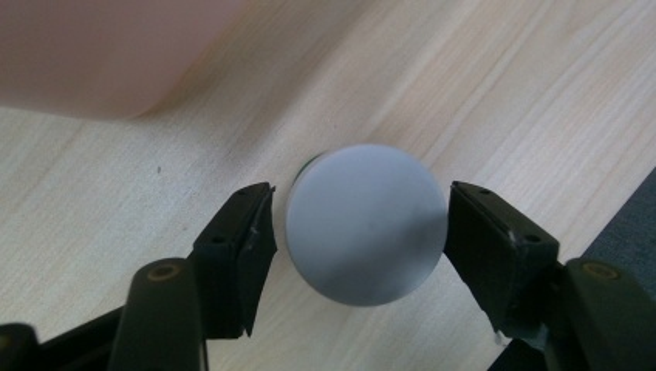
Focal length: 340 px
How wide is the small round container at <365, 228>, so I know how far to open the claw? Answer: 0.038 meters
